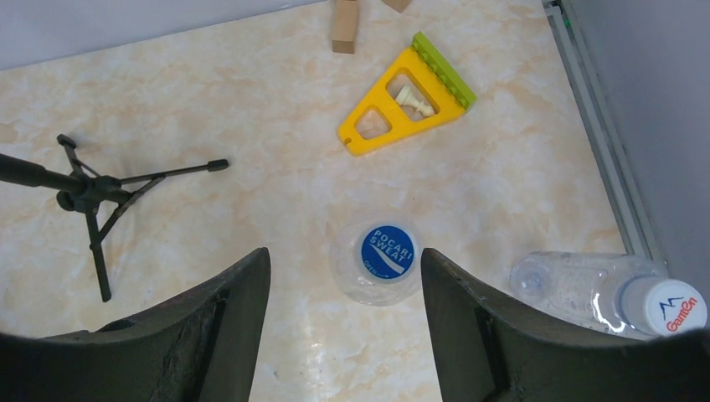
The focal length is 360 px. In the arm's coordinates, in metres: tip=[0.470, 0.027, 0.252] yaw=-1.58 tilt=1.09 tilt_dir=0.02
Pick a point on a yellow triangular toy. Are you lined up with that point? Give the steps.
Yellow triangular toy: at (406, 93)
Going straight down, the gripper lands at: (348, 257)
Gap right in the picture ≈ 0.050 m
Gap up in the picture ≈ 0.186 m
Picture right, in the arm's axes = (cos(yaw), sin(yaw)) = (cos(-1.58), sin(-1.58)) = (-0.009, -1.000)
Picture up, in the arm's axes = (-sin(yaw), cos(yaw)) = (1.000, -0.009)
Move = gap right × picture right + gap up × picture up = 0.050 × (-0.009, -1.000) + 0.186 × (1.000, -0.009) = (0.186, -0.052) m
Goal = tip + move = (0.470, 0.027) + (0.186, -0.052) = (0.656, -0.025) m
Distance to move = √(0.186² + (-0.052)²) = 0.193 m
Lined up (within 0.02 m)? 0.193 ≥ 0.02, so no
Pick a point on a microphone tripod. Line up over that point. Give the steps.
Microphone tripod: at (93, 193)
Going straight down, the gripper lands at: (348, 257)
Gap right in the picture ≈ -0.239 m
Gap up in the picture ≈ 0.067 m
Picture right, in the arm's axes = (cos(yaw), sin(yaw)) = (cos(-1.58), sin(-1.58)) = (-0.009, -1.000)
Picture up, in the arm's axes = (-sin(yaw), cos(yaw)) = (1.000, -0.009)
Move = gap right × picture right + gap up × picture up = -0.239 × (-0.009, -1.000) + 0.067 × (1.000, -0.009) = (0.069, 0.238) m
Goal = tip + move = (0.470, 0.027) + (0.069, 0.238) = (0.539, 0.265) m
Distance to move = √(0.069² + 0.238²) = 0.248 m
Lined up before the move (within 0.02 m)? 0.248 ≥ 0.02, so no
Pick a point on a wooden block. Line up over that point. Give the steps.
Wooden block: at (345, 25)
Going straight down, the gripper lands at: (348, 257)
Gap right in the picture ≈ -0.015 m
Gap up in the picture ≈ 0.265 m
Picture right, in the arm's axes = (cos(yaw), sin(yaw)) = (cos(-1.58), sin(-1.58)) = (-0.009, -1.000)
Picture up, in the arm's axes = (-sin(yaw), cos(yaw)) = (1.000, -0.009)
Move = gap right × picture right + gap up × picture up = -0.015 × (-0.009, -1.000) + 0.265 × (1.000, -0.009) = (0.265, 0.013) m
Goal = tip + move = (0.470, 0.027) + (0.265, 0.013) = (0.735, 0.040) m
Distance to move = √(0.265² + 0.013²) = 0.265 m
Lined up before the move (within 0.02 m)? 0.265 ≥ 0.02, so no
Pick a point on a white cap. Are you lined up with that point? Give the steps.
White cap: at (674, 306)
Going straight down, the gripper lands at: (348, 257)
Gap right in the picture ≈ 0.168 m
Gap up in the picture ≈ -0.022 m
Picture right, in the arm's axes = (cos(yaw), sin(yaw)) = (cos(-1.58), sin(-1.58)) = (-0.009, -1.000)
Picture up, in the arm's axes = (-sin(yaw), cos(yaw)) = (1.000, -0.009)
Move = gap right × picture right + gap up × picture up = 0.168 × (-0.009, -1.000) + (-0.022) × (1.000, -0.009) = (-0.024, -0.168) m
Goal = tip + move = (0.470, 0.027) + (-0.024, -0.168) = (0.446, -0.141) m
Distance to move = √((-0.024)² + (-0.168)²) = 0.170 m
Lined up (within 0.02 m)? 0.170 ≥ 0.02, so no
